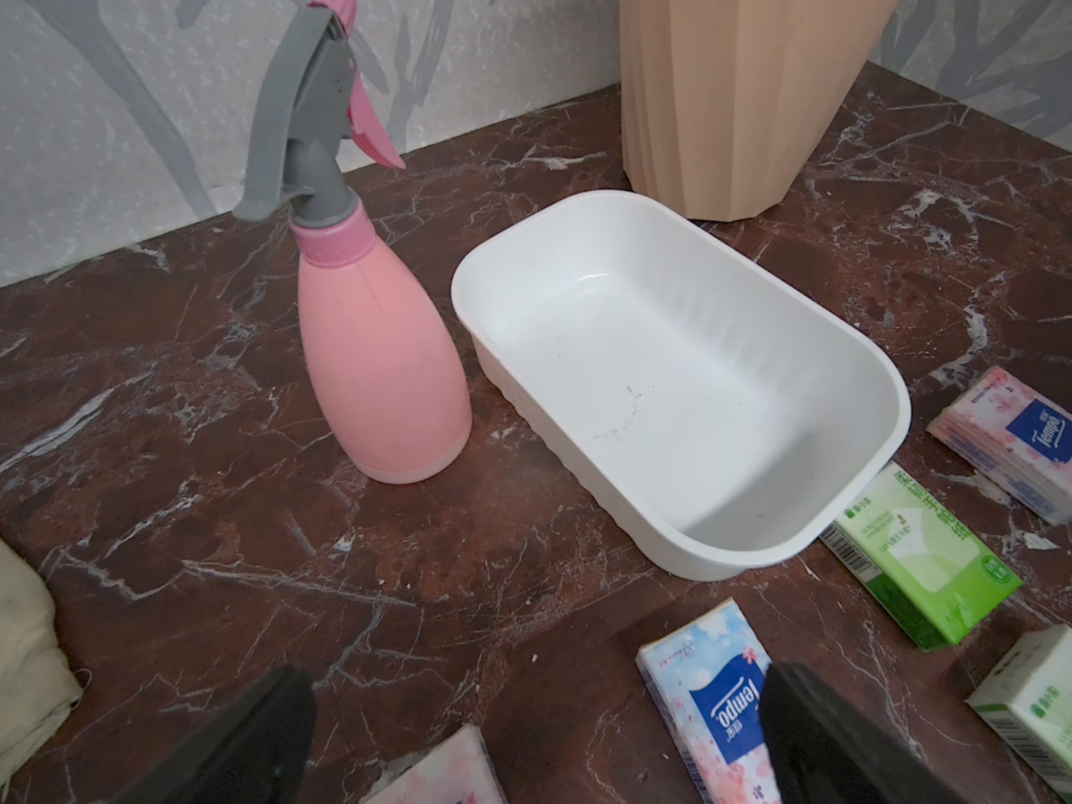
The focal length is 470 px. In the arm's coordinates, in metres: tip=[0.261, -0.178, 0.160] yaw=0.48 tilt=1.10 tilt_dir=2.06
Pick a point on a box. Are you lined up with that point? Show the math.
Box: at (703, 670)
Going straight down, the gripper lands at: (542, 741)
Gap right in the image: about 0.071 m
Gap up in the image: about 0.023 m
Image right, in the arm's axes = (cos(yaw), sin(yaw)) = (cos(0.48), sin(0.48)) = (0.887, 0.462)
Image up, in the arm's axes = (-sin(yaw), cos(yaw)) = (-0.462, 0.887)
Move = gap right * image right + gap up * image up = 0.071 * (0.887, 0.462) + 0.023 * (-0.462, 0.887) = (0.052, 0.053) m
New position = tip + move = (0.261, -0.178) + (0.052, 0.053) = (0.313, -0.125) m
Length of the move = sqrt(0.052^2 + 0.053^2) = 0.074 m
Lined up (within 0.02 m)? 0.074 >= 0.02, so no
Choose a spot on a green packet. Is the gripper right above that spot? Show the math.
Green packet: at (928, 570)
Going straight down, the gripper lands at: (542, 741)
Gap right in the image: about 0.186 m
Gap up in the image: about 0.063 m
Image right, in the arm's axes = (cos(yaw), sin(yaw)) = (cos(0.48), sin(0.48)) = (0.887, 0.462)
Image up, in the arm's axes = (-sin(yaw), cos(yaw)) = (-0.462, 0.887)
Move = gap right * image right + gap up * image up = 0.186 * (0.887, 0.462) + 0.063 * (-0.462, 0.887) = (0.136, 0.142) m
New position = tip + move = (0.261, -0.178) + (0.136, 0.142) = (0.397, -0.036) m
Length of the move = sqrt(0.136^2 + 0.142^2) = 0.197 m
Lined up (within 0.02 m)? 0.197 >= 0.02, so no
